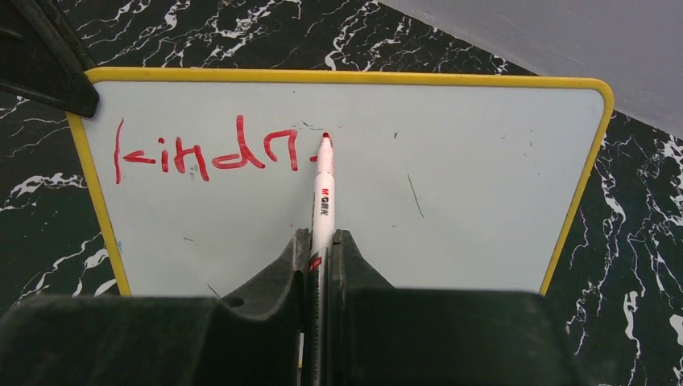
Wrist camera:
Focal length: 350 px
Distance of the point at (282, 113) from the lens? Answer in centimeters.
17.6
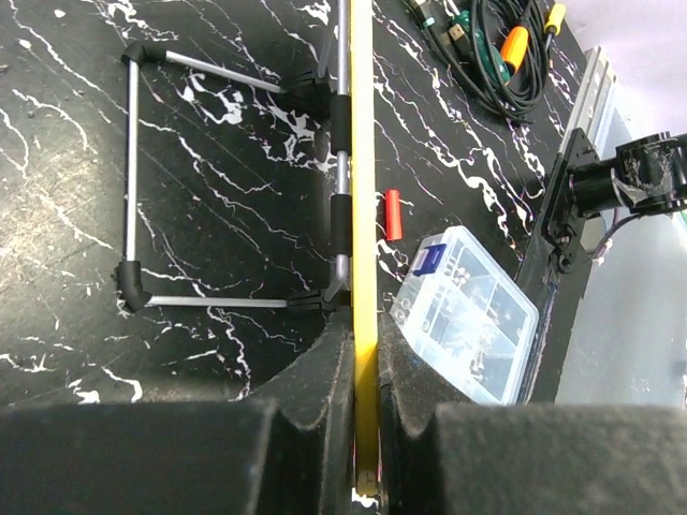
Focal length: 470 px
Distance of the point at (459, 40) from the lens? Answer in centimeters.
46.8
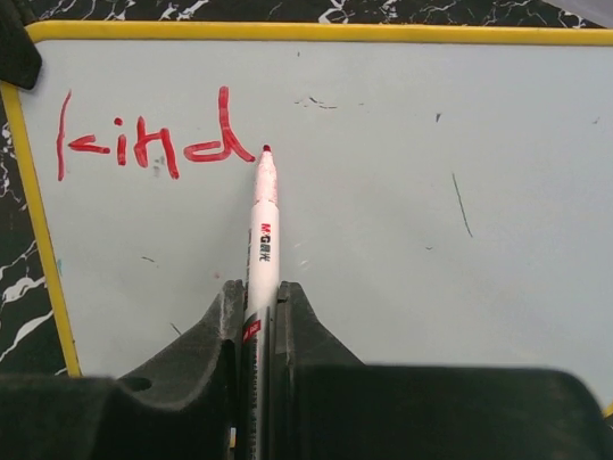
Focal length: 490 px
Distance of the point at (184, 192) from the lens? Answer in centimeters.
19.5
